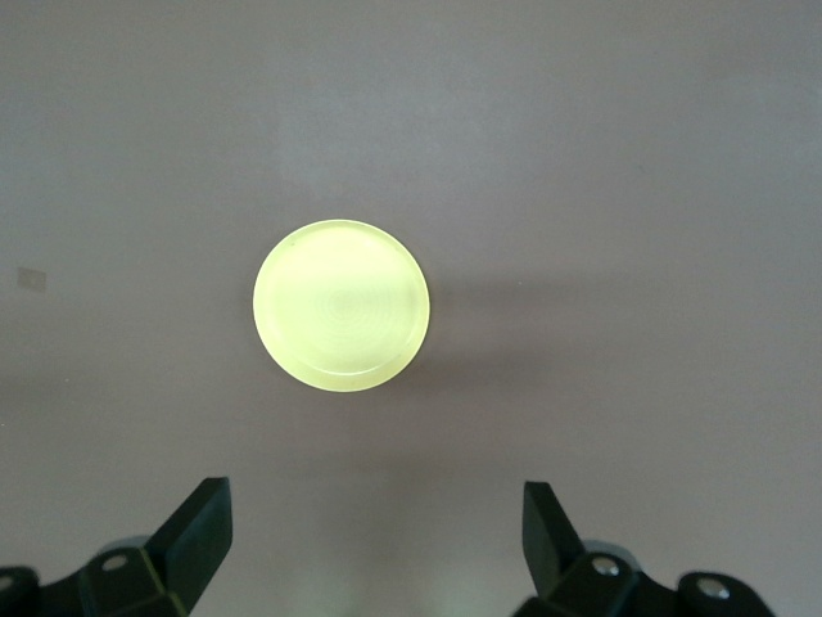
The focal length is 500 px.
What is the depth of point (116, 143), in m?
0.499
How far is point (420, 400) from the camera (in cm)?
56.2
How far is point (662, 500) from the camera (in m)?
0.586
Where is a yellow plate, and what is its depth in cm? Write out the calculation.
Pixel: (341, 292)
Endpoints: (253, 305), (429, 305)
Span in the image = 429 − 253 = 176 px
Actual span ≈ 18.7 cm
Depth = focal length × actual span / span in the image = 500 × 18.7 / 176 = 53.1 cm
